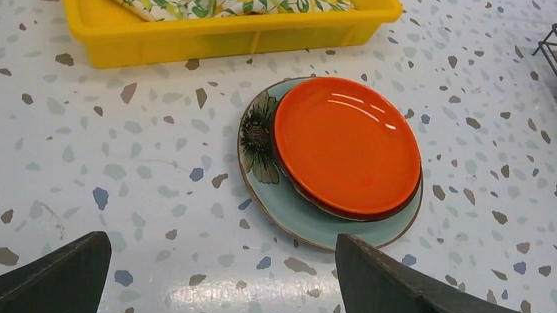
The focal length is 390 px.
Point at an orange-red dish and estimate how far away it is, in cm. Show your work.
Location: (347, 144)
Edges: (284, 98), (411, 196)
Span in pixels = sqrt((411 - 284)^2 + (196 - 98)^2) = 160 px
Real span: about 15.1 cm
Depth = focal length * real span / span in pixels = 390 * 15.1 / 160 = 36.8 cm
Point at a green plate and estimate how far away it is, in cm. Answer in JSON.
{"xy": [293, 213], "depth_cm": 35.6}
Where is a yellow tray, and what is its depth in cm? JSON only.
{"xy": [120, 39], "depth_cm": 35.3}
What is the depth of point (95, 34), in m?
0.339
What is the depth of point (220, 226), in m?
0.353
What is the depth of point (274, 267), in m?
0.348
